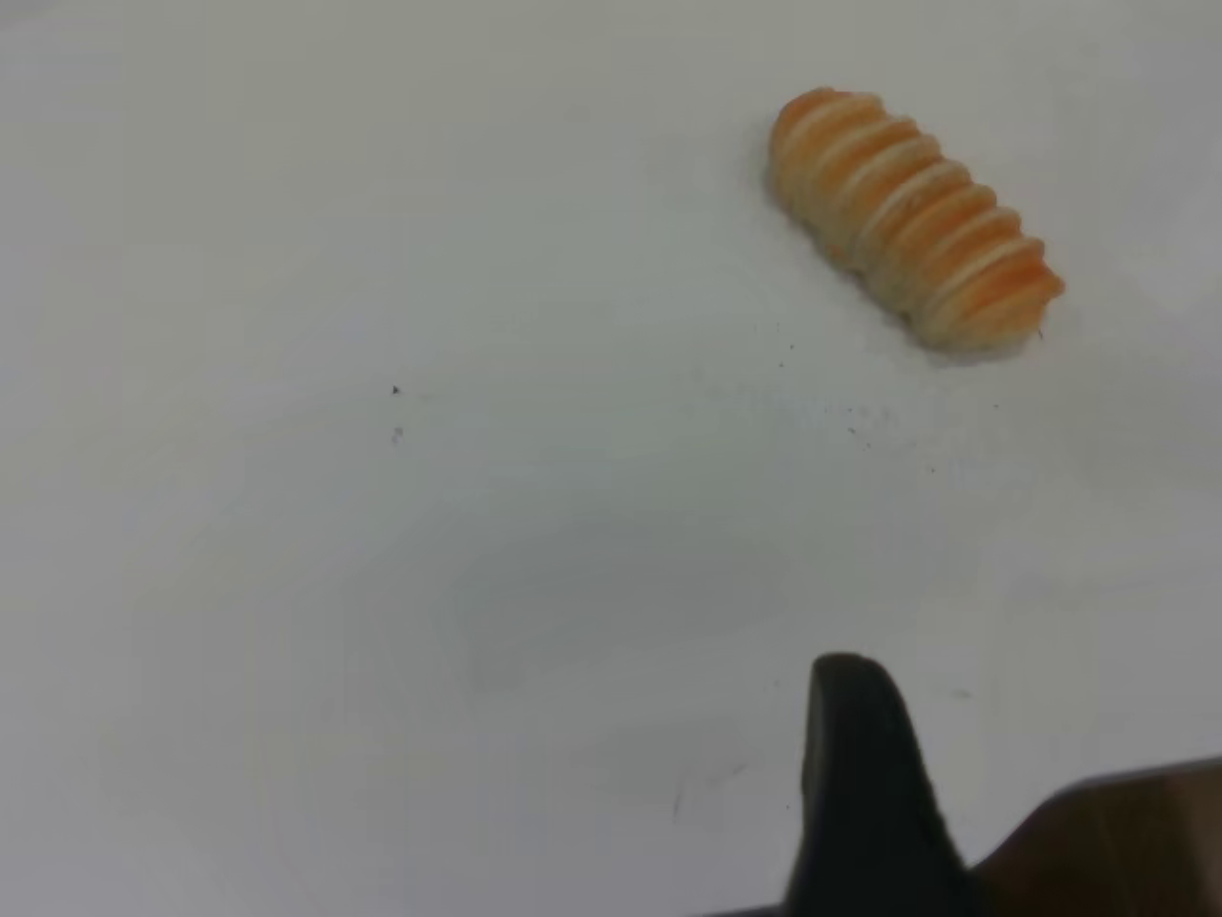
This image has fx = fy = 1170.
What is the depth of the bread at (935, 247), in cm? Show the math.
Physical size ≈ 14.6 cm
Edges: (783, 111), (1032, 334)
Size in pixels = √((1032 − 783)² + (334 − 111)²) = 334 px
Depth = focal length × physical size / size in pixels = 1170 × 14.6 / 334 = 51.1 cm
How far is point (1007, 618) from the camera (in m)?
0.437
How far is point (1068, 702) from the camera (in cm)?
42.2
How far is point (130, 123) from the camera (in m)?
0.576
